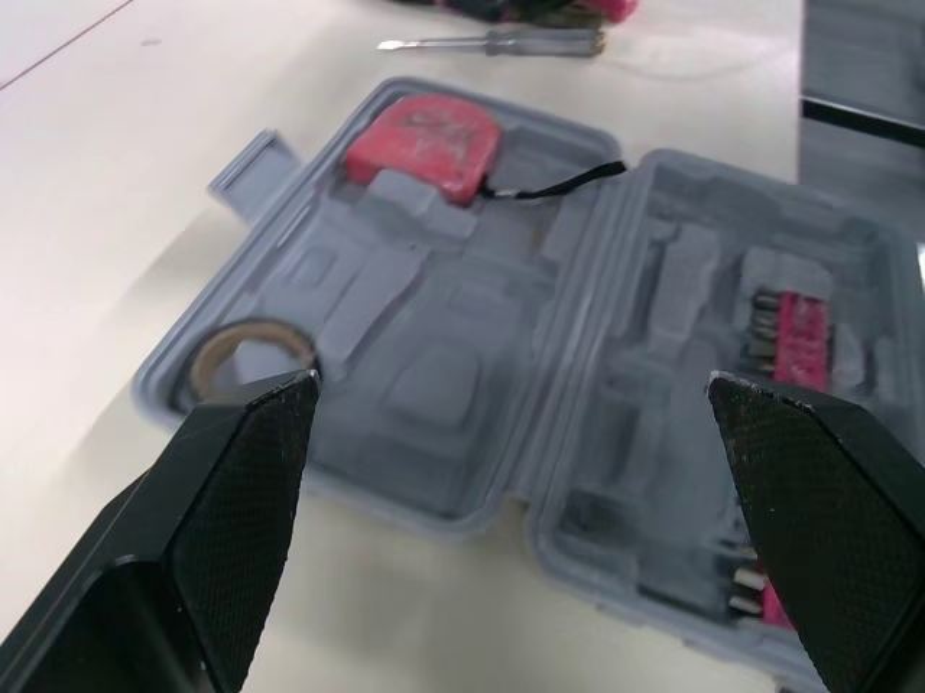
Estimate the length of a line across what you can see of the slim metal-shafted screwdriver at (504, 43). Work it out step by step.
True span ≈ 13.3 cm
Edges: (379, 43), (604, 43)
Apparent span = 604 − 379 = 225 px
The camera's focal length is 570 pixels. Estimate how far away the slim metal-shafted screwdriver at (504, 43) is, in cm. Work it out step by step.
Distance from the camera = focal length × true span ÷ apparent span = 570 × 13.3 ÷ 225 = 33.7 cm
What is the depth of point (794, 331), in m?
0.210
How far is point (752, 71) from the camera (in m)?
0.352
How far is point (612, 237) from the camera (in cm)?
22.8
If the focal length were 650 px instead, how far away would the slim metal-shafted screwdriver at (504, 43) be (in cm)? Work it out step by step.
Distance from the camera = focal length × true span ÷ apparent span = 650 × 13.3 ÷ 225 = 38.4 cm
